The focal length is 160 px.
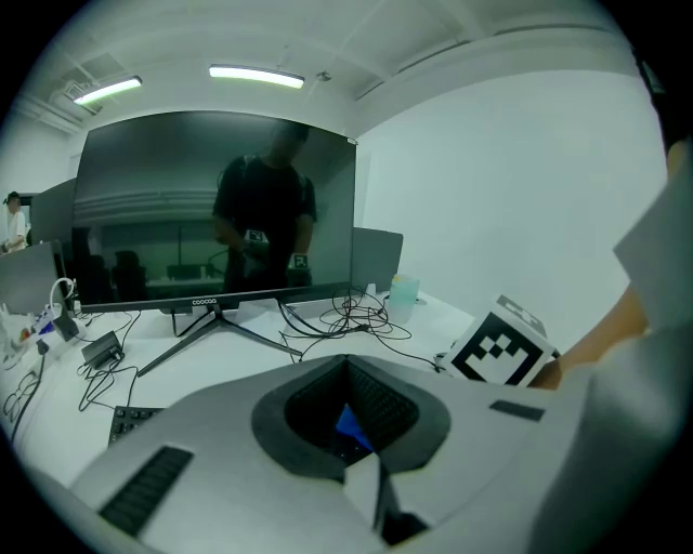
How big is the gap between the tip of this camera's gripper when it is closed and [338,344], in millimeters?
265

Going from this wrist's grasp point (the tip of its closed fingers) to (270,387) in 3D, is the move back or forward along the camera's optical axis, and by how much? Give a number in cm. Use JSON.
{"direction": "back", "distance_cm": 4.8}

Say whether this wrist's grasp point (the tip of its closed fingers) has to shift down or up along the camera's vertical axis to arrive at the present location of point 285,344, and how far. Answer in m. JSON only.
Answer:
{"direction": "down", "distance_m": 0.096}

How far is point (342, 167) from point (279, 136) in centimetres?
14.6

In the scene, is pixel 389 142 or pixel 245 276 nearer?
pixel 245 276

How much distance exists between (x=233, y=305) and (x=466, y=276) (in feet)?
4.592

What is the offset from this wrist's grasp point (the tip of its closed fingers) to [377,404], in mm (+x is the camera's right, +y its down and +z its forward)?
(8, 14, -37)

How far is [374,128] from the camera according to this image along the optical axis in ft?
6.025

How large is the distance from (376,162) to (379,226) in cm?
88.5

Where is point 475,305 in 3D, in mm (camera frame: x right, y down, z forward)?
(953, 218, 1016)

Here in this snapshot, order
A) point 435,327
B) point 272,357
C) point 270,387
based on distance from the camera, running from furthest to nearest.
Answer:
point 435,327
point 272,357
point 270,387

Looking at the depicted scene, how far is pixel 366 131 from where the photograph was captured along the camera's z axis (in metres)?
1.970

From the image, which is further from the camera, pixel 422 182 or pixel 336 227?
pixel 422 182

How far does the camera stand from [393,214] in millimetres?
1690

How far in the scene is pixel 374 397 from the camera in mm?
75

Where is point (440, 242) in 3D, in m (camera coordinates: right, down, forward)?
(0.789, -0.283, 1.260)

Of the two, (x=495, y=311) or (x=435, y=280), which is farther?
(x=435, y=280)

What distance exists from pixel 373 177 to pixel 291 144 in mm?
2017

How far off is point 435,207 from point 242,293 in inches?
60.44

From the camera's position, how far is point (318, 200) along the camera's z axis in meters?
0.315

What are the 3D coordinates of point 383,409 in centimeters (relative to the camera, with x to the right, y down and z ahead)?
(1.9, 6.8, 6.8)

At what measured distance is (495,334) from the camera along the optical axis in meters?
0.091

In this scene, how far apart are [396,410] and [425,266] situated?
1.505 m

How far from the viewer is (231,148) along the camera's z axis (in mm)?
206

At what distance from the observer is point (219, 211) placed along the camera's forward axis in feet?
0.735

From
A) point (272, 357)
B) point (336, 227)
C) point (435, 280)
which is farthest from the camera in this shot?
point (435, 280)

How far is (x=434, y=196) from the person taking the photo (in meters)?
1.269
